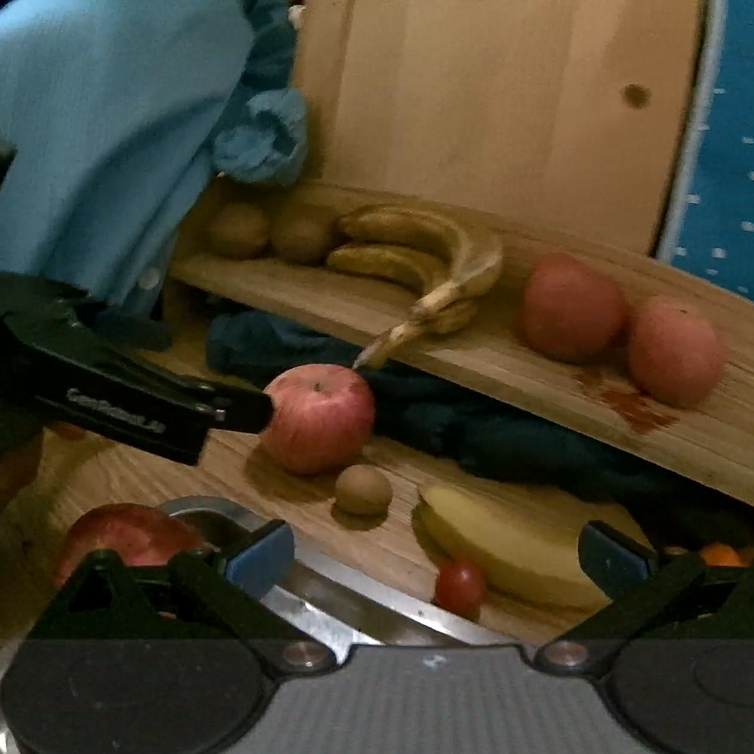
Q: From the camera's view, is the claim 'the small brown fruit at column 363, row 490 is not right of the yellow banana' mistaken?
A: no
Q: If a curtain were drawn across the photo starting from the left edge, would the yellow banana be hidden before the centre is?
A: no
